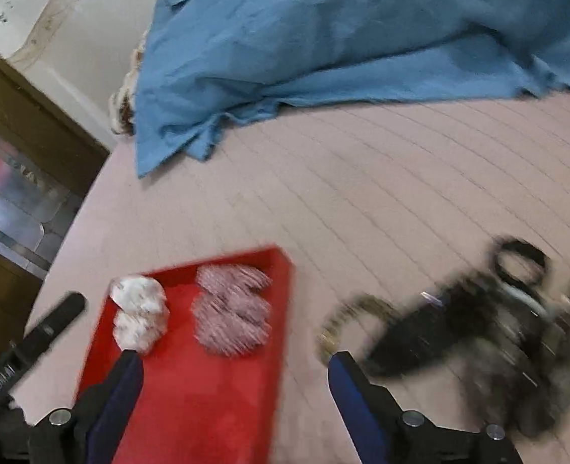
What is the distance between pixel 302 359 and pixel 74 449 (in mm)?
197

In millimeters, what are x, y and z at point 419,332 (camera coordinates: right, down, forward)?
(89, 61, 180)

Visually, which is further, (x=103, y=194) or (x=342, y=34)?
(x=103, y=194)

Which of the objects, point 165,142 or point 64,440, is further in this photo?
point 165,142

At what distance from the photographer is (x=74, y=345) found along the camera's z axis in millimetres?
370

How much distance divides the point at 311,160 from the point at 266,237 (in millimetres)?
115

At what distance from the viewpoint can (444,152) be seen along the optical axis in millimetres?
287

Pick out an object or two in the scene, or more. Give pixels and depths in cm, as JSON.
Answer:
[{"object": "tray", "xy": [201, 408], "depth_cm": 23.0}]

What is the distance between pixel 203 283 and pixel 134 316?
9.4 cm

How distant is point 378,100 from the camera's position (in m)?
0.376

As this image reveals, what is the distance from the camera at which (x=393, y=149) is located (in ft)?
1.049

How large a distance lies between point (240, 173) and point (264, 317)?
0.788ft

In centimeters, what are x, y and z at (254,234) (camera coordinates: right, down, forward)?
(-3.3, 0.3, 33.6)

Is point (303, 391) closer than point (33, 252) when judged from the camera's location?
Yes

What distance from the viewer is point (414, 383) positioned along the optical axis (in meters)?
0.184

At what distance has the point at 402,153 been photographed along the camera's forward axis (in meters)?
0.311

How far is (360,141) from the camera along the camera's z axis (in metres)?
0.351

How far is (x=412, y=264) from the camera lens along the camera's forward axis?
239 mm
